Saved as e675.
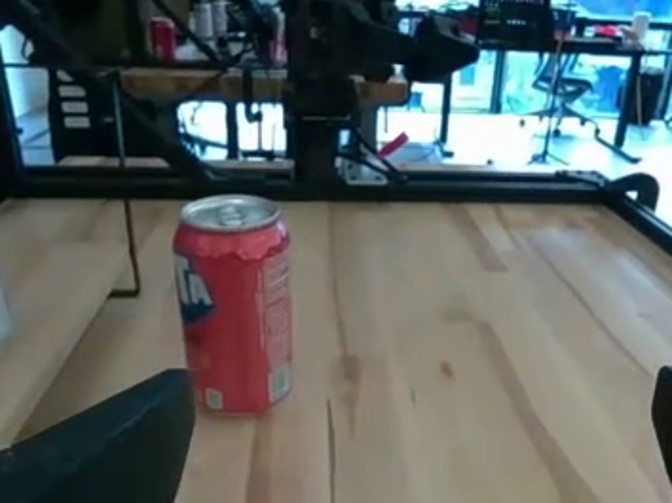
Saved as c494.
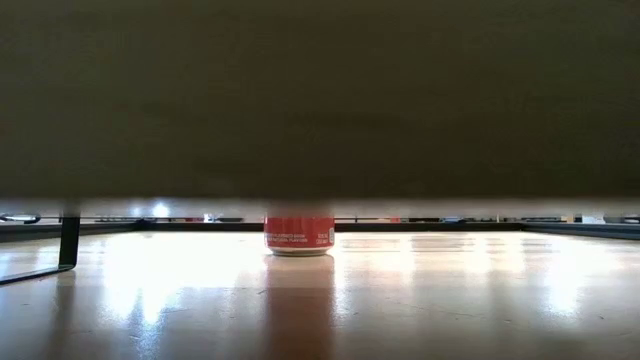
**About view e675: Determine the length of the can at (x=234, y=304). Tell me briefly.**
13.0 centimeters end to end.

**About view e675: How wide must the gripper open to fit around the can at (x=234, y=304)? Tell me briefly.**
I'd put it at 6.2 centimeters.

